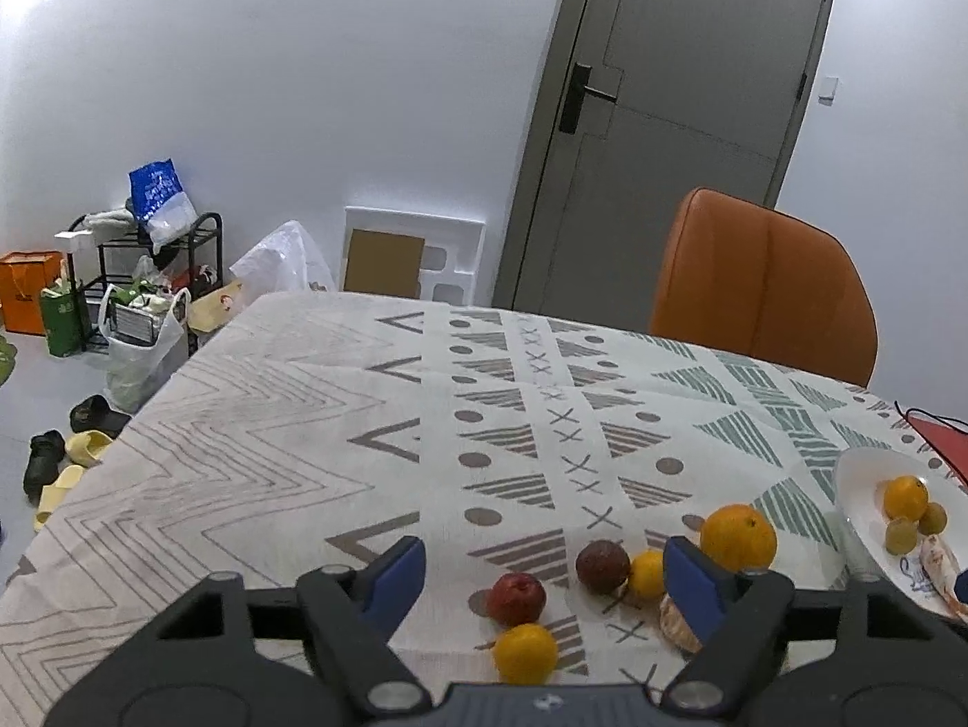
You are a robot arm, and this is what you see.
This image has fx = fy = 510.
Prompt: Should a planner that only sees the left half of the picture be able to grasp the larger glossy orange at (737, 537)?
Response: no

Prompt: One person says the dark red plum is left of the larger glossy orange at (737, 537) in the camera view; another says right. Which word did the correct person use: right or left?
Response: left

